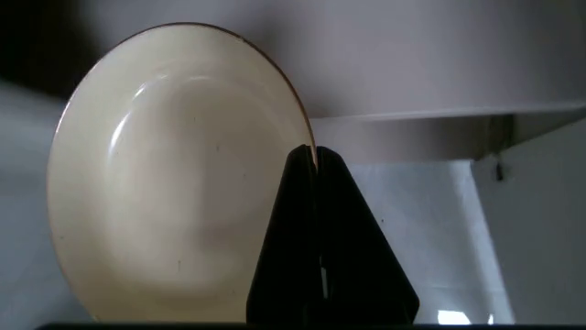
<question>Tell me how far into the scene the plate @ [174, 174] sits, measured from the camera.
(1) 163 mm (2) 116 mm</question>
<answer>1</answer>
<question>Between pixel [184, 304] and pixel [571, 205], what's closest to the camera?
(1) pixel [571, 205] (2) pixel [184, 304]</question>
<answer>2</answer>
<question>Give an estimate of the distance between the plate @ [174, 174] and pixel [137, 128].
(1) 17 mm (2) 34 mm</question>
<answer>2</answer>
<question>am i right that pixel [448, 260] is further from camera than pixel [137, 128]
(1) No (2) Yes</question>
<answer>2</answer>
<question>Quick check: how far is pixel [448, 260] from pixel [114, 153]?
(1) 1060 mm (2) 596 mm</question>
<answer>2</answer>
<question>So how far away from us is pixel [99, 159] in this picture?
(1) 113 mm (2) 243 mm (3) 356 mm (4) 166 mm</question>
<answer>4</answer>
<question>How far from the camera would you say pixel [114, 153] is?
(1) 366 mm (2) 77 mm (3) 168 mm (4) 796 mm</question>
<answer>3</answer>
